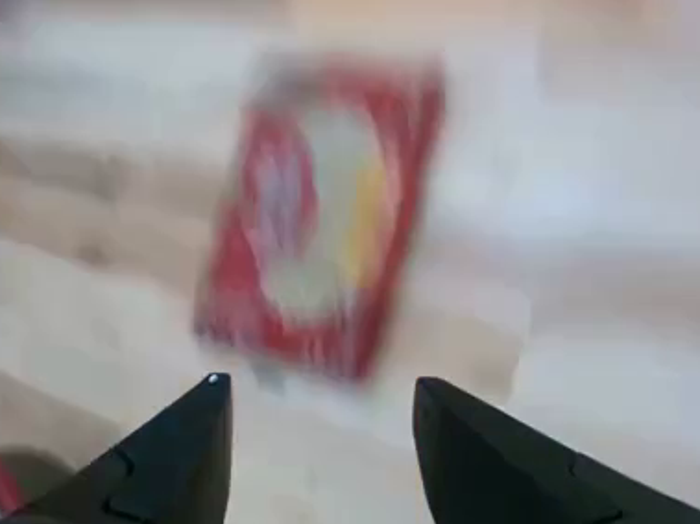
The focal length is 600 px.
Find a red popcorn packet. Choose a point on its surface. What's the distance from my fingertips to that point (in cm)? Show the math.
Where the fingertips would meet: at (326, 400), depth ~ 10.9 cm
Red popcorn packet: at (344, 117), depth ~ 32.3 cm
Forward = object depth - fingertip depth = 32.3 - 10.9 = 21.4 cm
Right of the fingertips ~ 3.1 cm
Down from the fingertips ~ -11.6 cm
Total distance = sqrt(forward**2 + right**2 + down**2) = sqrt(21.4**2 + 3.1**2 + (-11.6)**2) = 24.5 cm
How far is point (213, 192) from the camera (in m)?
0.371
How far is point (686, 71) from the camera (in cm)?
27.3
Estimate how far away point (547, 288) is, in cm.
28.3
